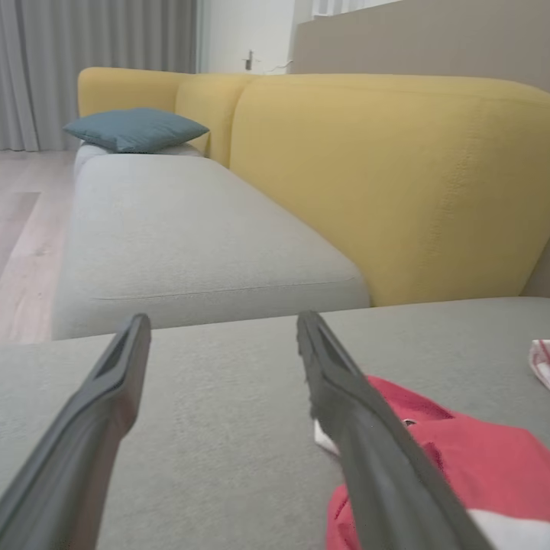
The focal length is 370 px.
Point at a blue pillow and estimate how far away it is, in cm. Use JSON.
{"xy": [134, 131], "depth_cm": 151.6}
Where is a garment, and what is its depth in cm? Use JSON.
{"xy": [515, 486], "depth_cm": 21.5}
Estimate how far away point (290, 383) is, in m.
0.353
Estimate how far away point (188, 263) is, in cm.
63.0
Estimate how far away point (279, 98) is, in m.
1.124
